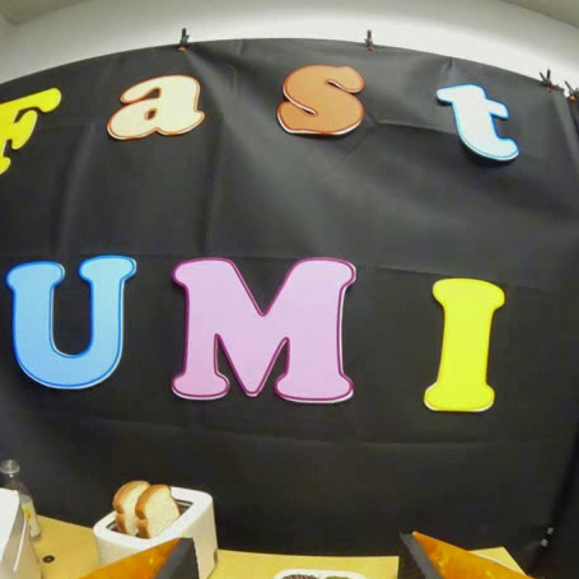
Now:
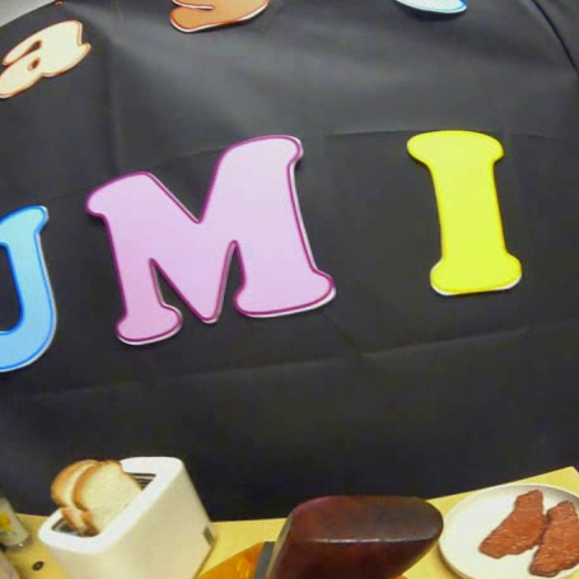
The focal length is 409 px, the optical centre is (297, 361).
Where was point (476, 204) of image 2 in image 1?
[472, 343]
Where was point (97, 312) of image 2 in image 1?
[158, 363]
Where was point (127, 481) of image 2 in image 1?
[172, 504]
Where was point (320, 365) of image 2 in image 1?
[326, 444]
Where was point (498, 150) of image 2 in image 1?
[500, 300]
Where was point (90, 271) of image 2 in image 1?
[161, 328]
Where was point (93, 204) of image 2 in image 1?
[179, 273]
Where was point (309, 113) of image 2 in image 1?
[367, 242]
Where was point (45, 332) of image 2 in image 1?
[106, 367]
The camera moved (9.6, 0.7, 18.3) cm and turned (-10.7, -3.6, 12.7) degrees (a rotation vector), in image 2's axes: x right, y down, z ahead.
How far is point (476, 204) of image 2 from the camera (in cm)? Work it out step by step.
Match in image 1: (472, 343)
Lens distortion: too large to triangulate
Estimated depth ≈ 56.2 cm
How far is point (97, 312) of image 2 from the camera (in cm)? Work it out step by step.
Match in image 1: (158, 363)
Lens distortion: too large to triangulate
Estimated depth ≈ 62.0 cm
